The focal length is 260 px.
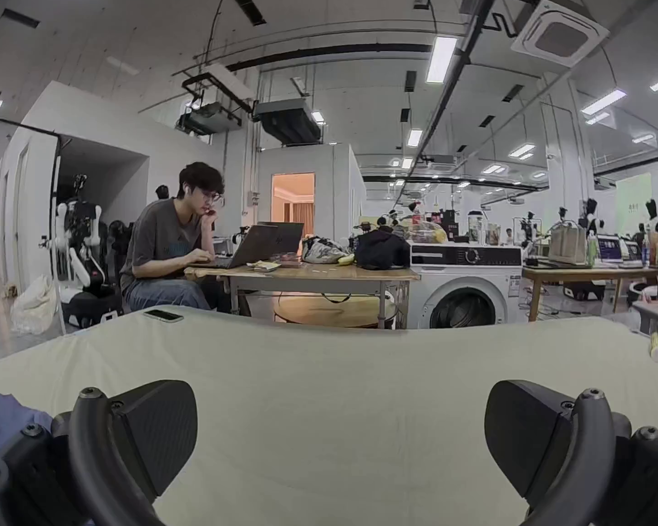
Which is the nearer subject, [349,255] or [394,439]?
[394,439]

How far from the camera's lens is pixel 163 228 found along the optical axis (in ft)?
3.748

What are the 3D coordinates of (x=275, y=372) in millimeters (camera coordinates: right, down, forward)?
(-128, 258, 570)

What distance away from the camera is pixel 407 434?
1.146ft

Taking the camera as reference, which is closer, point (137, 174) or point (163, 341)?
point (163, 341)

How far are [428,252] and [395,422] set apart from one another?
0.896 m

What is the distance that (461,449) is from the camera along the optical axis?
0.962 ft

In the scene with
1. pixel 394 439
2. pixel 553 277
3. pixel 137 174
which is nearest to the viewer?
pixel 394 439

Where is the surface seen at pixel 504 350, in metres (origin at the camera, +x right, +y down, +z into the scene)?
(0.502, 0.256, 0.606)

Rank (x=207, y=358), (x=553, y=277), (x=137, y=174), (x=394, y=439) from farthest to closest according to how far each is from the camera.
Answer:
(x=137, y=174) → (x=553, y=277) → (x=207, y=358) → (x=394, y=439)

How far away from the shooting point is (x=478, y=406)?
0.392 m

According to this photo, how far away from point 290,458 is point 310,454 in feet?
0.102

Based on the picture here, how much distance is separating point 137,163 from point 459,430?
18.577 ft

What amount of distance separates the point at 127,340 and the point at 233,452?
0.573 metres

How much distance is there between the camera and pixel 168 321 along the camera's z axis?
81.9 centimetres

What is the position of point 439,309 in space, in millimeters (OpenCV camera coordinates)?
(541, 232, 1180)

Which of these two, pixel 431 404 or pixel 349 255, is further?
pixel 349 255

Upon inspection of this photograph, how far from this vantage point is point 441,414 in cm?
39.0

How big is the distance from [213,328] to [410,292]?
855mm

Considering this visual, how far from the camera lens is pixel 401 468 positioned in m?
0.279

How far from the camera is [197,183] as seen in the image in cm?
115.4

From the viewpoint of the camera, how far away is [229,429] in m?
0.356

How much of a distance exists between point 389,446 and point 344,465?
78 mm
